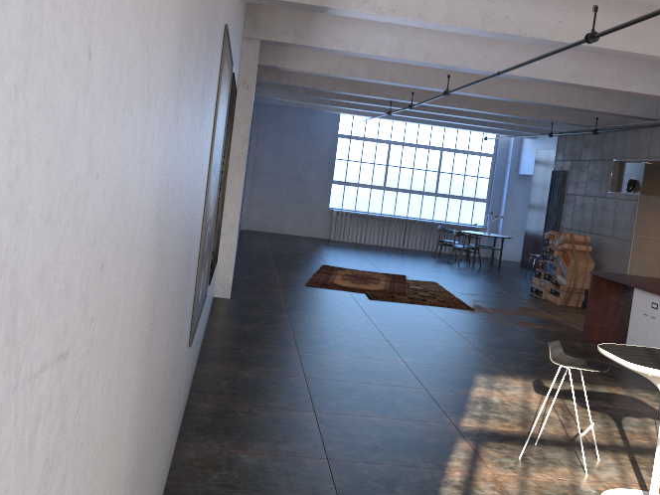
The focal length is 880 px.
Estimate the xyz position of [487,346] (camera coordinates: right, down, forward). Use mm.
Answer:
(1907, 1195, 10616)

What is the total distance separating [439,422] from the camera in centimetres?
690

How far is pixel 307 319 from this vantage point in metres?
11.0

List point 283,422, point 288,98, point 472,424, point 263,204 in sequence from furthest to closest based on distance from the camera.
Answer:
point 263,204 → point 288,98 → point 472,424 → point 283,422

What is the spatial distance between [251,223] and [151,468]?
69.8 ft

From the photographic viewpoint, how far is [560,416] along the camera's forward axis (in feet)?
24.8

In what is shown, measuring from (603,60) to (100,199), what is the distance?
1150 centimetres

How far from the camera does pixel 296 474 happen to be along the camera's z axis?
5.34 m

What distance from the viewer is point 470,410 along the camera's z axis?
292 inches

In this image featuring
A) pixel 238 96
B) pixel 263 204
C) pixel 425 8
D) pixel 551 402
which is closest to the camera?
pixel 551 402

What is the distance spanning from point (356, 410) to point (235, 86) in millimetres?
4536

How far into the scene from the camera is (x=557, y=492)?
5575mm

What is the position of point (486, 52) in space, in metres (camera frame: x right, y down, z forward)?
(2.11, -2.64, 11.82)

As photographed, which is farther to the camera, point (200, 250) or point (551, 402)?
point (551, 402)

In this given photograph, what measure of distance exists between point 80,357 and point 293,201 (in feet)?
76.8

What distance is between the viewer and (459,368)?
9.11 metres

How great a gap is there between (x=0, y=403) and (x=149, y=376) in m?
2.03

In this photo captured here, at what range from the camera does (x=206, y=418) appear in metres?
6.27

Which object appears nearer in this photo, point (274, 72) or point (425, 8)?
point (425, 8)

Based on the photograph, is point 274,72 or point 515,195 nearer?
point 274,72

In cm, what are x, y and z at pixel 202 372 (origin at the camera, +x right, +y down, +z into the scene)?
(-110, 107, 762)

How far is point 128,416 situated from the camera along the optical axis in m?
2.47

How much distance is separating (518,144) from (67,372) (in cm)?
2440
